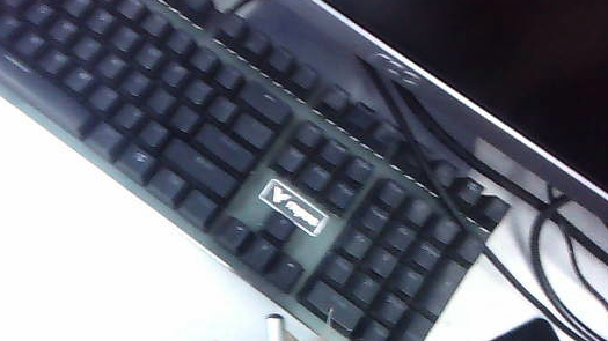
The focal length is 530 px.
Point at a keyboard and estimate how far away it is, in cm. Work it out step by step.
Location: (283, 172)
Opposite edges: (119, 181), (240, 17)
Apparent size = sqrt((240 - 119)**2 + (181 - 17)**2) = 204 px
Actual size ~ 13.2 cm
Depth = focal length * actual size / apparent size = 530 * 13.2 / 204 = 34.3 cm
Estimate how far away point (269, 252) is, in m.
0.32
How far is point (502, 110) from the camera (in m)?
0.23
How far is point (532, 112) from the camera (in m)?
0.23
